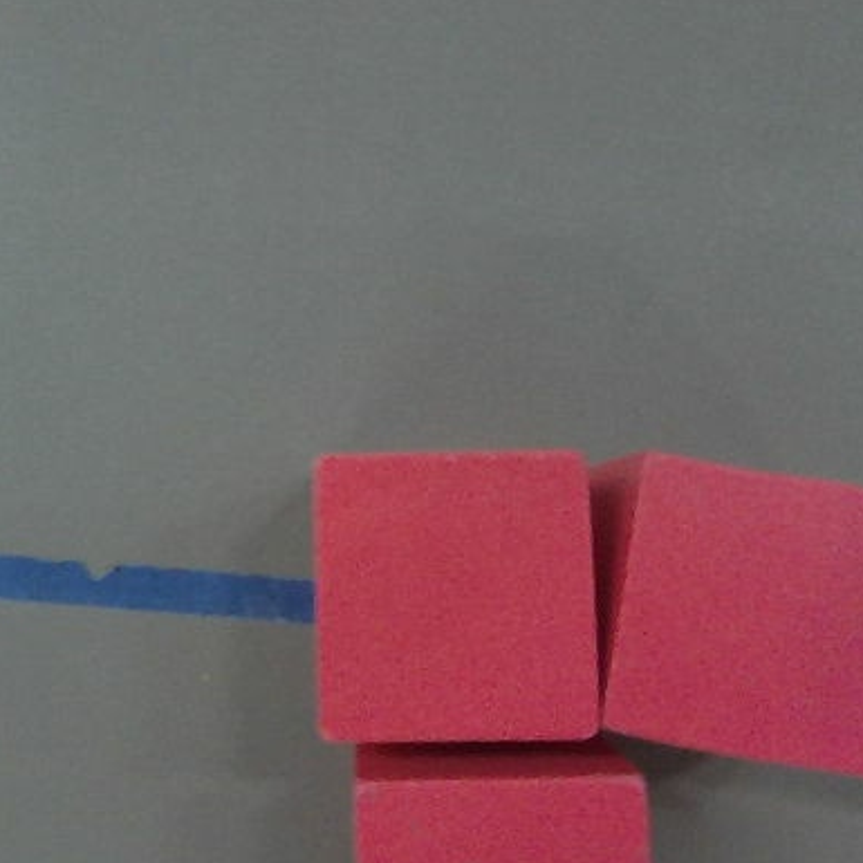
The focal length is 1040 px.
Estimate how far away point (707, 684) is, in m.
0.180
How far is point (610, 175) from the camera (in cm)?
23.9
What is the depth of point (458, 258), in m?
0.238
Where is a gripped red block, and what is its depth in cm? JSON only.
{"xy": [456, 608], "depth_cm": 18.3}
